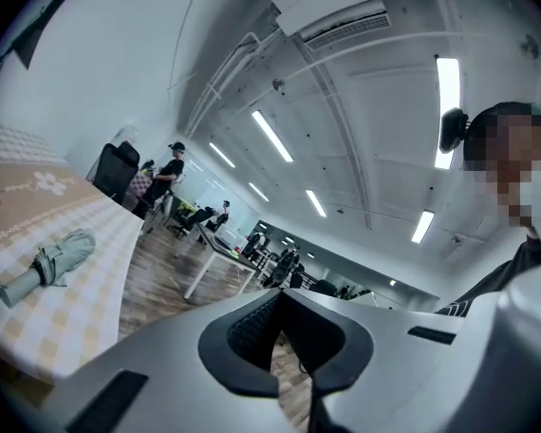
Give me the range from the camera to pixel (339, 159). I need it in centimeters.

About 291.1 cm.

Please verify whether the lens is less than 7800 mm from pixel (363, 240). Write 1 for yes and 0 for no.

1

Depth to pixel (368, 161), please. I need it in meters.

About 2.330 m.

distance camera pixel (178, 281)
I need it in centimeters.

About 169.0 cm.

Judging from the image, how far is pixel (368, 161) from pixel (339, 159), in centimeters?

About 71.8 cm.

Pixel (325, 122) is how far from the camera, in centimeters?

About 236.7 cm.

